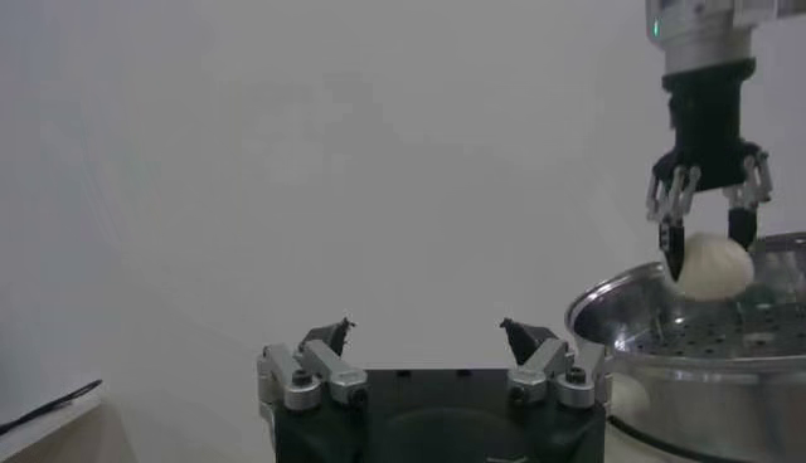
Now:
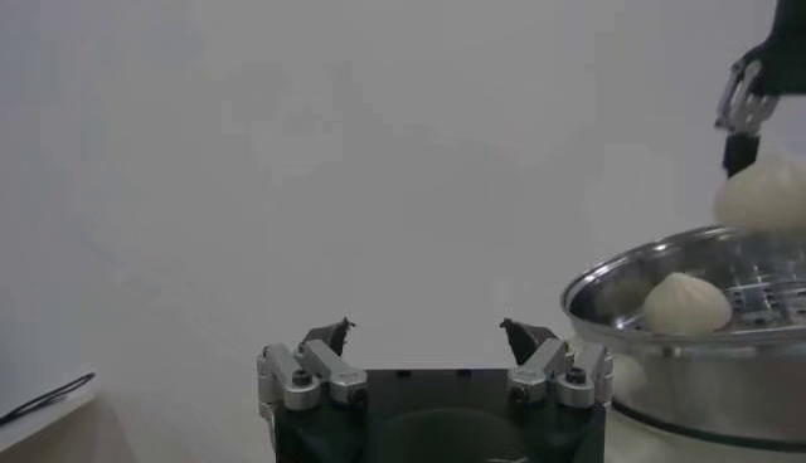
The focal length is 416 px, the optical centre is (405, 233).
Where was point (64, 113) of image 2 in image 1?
[81, 123]
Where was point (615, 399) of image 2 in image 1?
[616, 416]
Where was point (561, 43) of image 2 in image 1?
[567, 64]
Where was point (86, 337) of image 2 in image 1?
[94, 343]
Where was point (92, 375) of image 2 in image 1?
[99, 382]
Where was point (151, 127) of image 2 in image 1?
[165, 138]
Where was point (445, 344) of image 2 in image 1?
[448, 356]
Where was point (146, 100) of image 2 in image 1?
[161, 111]
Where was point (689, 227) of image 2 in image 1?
hidden
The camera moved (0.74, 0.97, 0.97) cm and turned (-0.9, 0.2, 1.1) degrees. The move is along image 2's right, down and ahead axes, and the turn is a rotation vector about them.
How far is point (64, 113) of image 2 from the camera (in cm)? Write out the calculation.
In image 1: (81, 123)
Lens distortion: small
Without the rotation = (81, 123) rotated by (0.9, -0.2, -1.1) degrees = (75, 122)
Shift in x = 75 − 64 = 11 px
Pixels from centre = 75 − 405 = -330 px
Depth = (focal length × move right − pixels from centre × move ahead) ÷ shift = (416 × 0.74 − (-330) × 0.97) ÷ 11 = (307.84 − (-320.1)) ÷ 11 = 627.94 ÷ 11 = 57.1 cm
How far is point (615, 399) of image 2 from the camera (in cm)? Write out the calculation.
In image 1: (616, 416)
Lens distortion: small
Without the rotation = (616, 416) rotated by (0.9, -0.2, -1.1) degrees = (616, 404)
Shift in y = 404 − 399 = 5 px, too small to triangulate
Depth ≈ 31.2 cm
